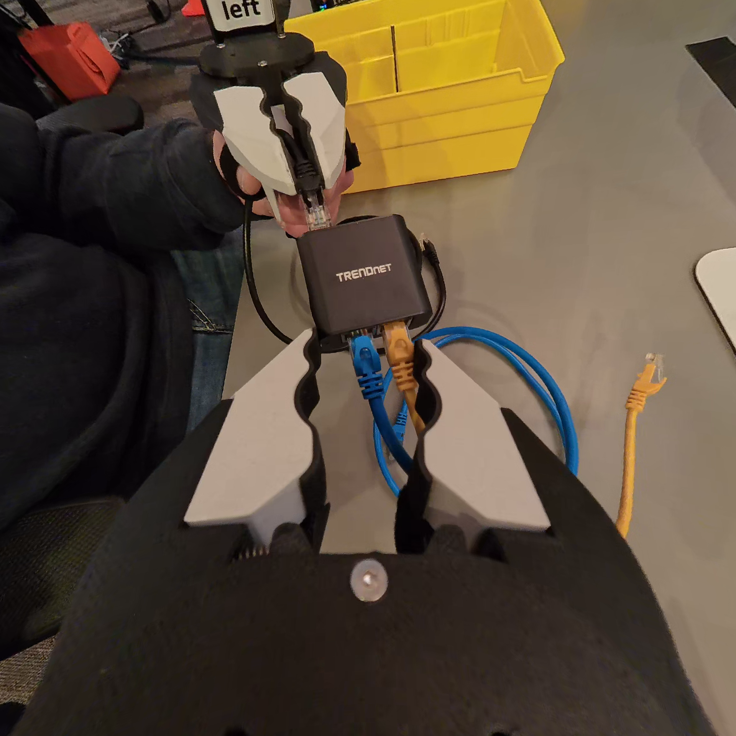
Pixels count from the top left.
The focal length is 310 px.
The grey table at (x=597, y=199) lies at roughly 0.33 m from the camera.
In this image, the depth of the yellow divided bin at (x=438, y=119) is roughly 0.31 m.
The actual distance between the yellow divided bin at (x=438, y=119) and the black switch at (x=364, y=278) is close to 0.28 m.
The distance of the grey table at (x=597, y=199) from the blue plug at (x=364, y=358) is about 0.36 m.
